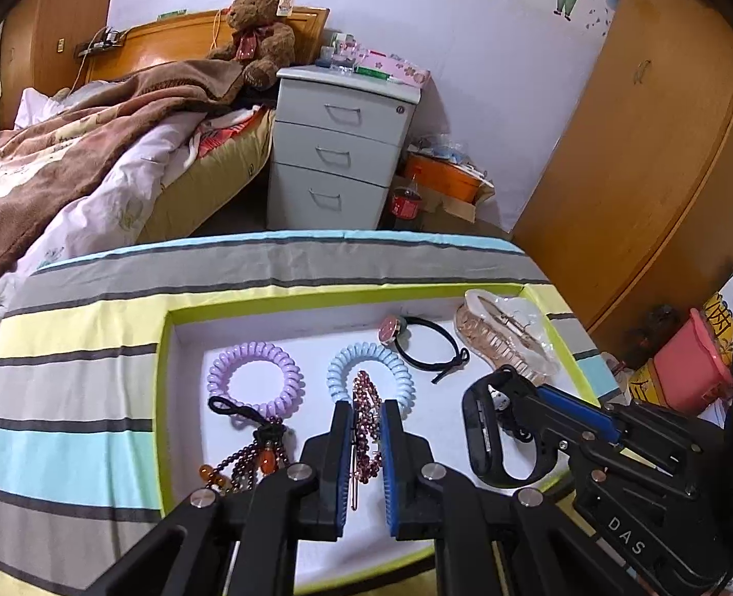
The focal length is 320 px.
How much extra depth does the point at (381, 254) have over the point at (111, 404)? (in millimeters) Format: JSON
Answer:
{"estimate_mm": 153}
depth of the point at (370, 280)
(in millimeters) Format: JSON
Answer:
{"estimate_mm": 259}
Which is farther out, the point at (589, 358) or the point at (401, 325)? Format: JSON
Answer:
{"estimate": "point at (589, 358)"}
